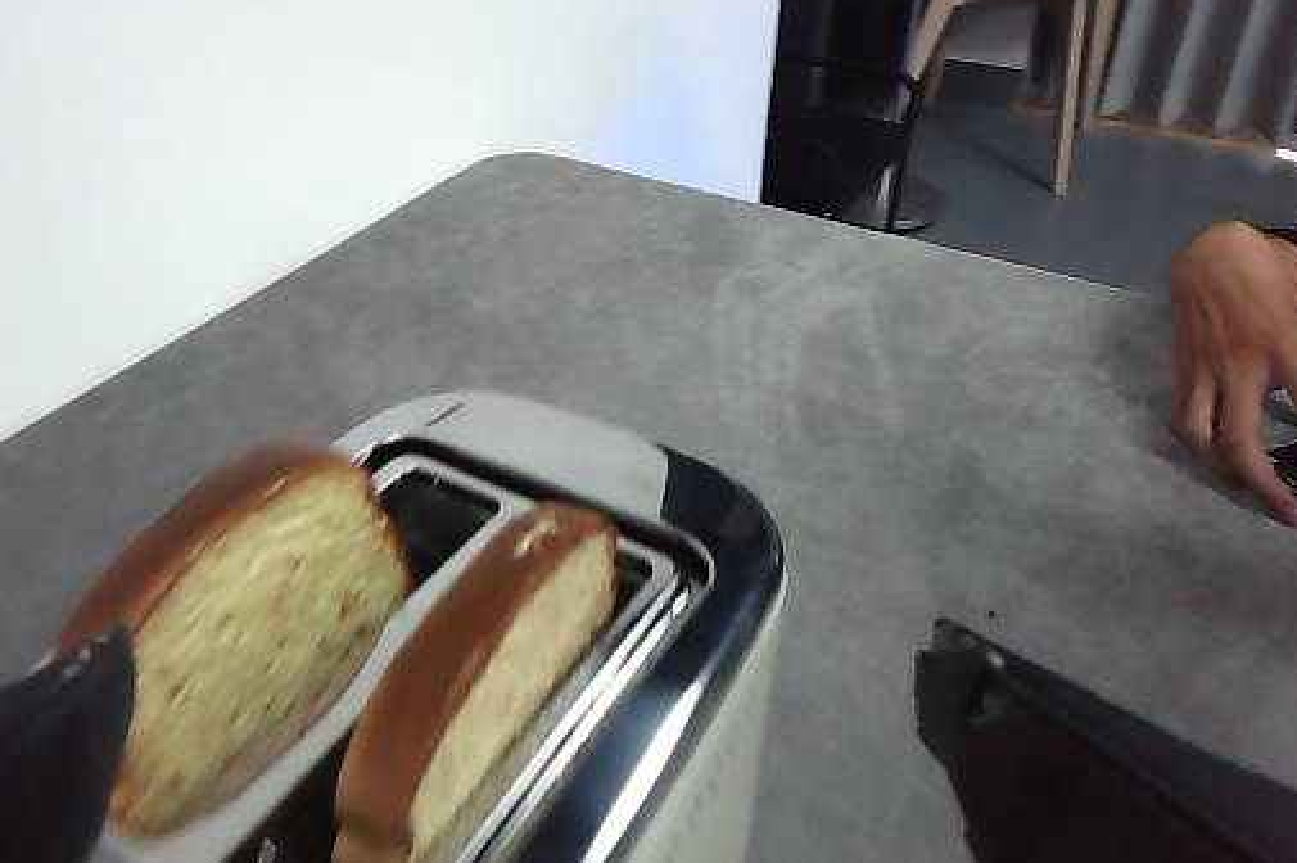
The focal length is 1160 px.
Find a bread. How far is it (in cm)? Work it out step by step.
Pixel: (252, 594)
Edge pixels: (134, 541), (312, 719)
Size in the image = sqrt((312 - 134)^2 + (719 - 541)^2) = 252 px
Real size: about 6.4 cm
Distance from the camera = focal length * real size / size in the image = 1160 * 6.4 / 252 = 29.5 cm
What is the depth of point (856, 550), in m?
0.611
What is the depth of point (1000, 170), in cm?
314.5
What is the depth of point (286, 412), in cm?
72.8
